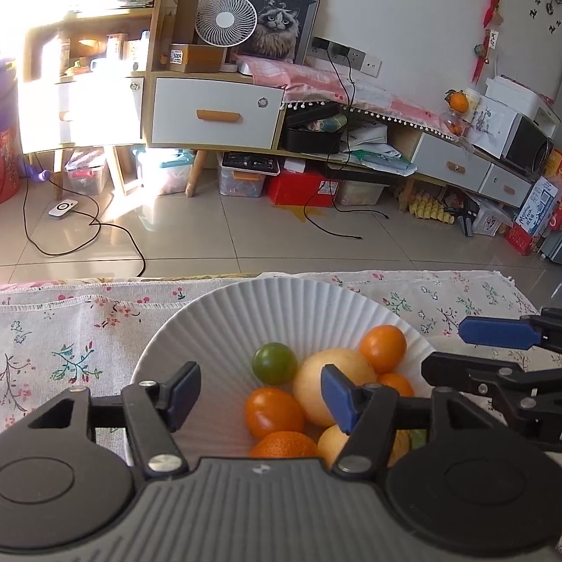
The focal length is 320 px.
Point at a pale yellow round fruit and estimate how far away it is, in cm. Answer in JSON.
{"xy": [310, 387], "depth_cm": 17.4}
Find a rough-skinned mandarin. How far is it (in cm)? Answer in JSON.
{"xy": [282, 445], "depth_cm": 13.9}
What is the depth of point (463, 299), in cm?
33.2
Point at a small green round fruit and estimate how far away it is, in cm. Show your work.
Position in the image: (274, 363)
Opposite edges: (251, 364), (297, 364)
Span in pixels = 297 - 251 = 46 px
True span: about 2.8 cm
Distance = focal length * true span / span in pixels = 320 * 2.8 / 46 = 19.5 cm
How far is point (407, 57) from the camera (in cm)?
96.5
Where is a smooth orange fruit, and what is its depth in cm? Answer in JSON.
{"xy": [383, 348], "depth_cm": 19.5}
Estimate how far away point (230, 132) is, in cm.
85.5
